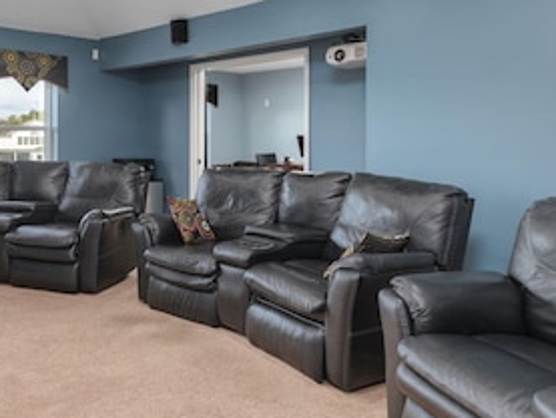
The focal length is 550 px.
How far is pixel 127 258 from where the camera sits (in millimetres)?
4958

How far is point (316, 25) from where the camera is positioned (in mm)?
4686

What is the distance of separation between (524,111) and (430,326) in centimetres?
196

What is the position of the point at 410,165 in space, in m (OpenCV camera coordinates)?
(0.95, -0.35, 4.27)

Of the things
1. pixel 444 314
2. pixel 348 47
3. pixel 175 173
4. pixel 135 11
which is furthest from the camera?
pixel 175 173

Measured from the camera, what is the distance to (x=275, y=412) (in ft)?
8.82

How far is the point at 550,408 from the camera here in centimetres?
164

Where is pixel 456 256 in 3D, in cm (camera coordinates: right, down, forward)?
(96, 23, 330)

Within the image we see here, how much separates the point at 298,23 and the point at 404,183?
80.9 inches

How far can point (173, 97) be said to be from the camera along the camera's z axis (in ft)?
22.6

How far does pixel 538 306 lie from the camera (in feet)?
8.15

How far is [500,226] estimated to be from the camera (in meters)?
3.89

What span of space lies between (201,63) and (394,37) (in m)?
2.95

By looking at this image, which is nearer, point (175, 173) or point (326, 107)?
point (326, 107)

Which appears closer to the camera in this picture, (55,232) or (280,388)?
(280,388)

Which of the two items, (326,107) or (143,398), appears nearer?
(143,398)

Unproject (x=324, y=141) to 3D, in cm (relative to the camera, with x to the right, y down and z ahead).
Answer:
(41, -67, 541)

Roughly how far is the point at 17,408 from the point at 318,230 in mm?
2135

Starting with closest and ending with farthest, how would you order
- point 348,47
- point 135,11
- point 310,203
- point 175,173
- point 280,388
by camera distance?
point 280,388 < point 310,203 < point 348,47 < point 135,11 < point 175,173

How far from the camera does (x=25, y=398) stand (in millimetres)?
2639

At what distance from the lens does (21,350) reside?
3.21 meters

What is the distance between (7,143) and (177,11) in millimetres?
2558

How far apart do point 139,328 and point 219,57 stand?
3.48 m
